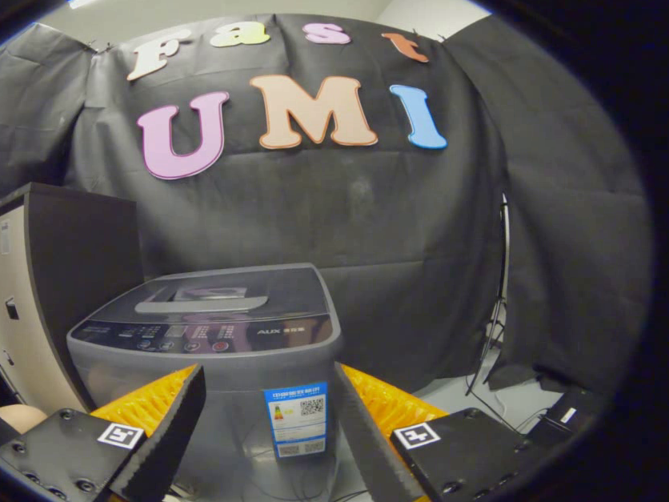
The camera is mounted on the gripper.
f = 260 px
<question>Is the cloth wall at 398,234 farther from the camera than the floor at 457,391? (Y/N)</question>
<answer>N</answer>
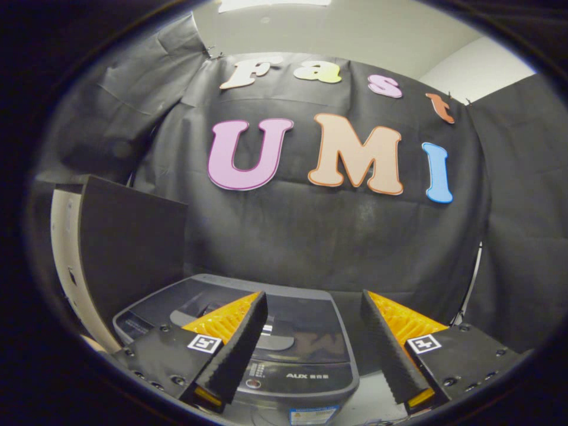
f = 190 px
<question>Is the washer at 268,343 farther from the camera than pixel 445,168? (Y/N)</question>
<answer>N</answer>
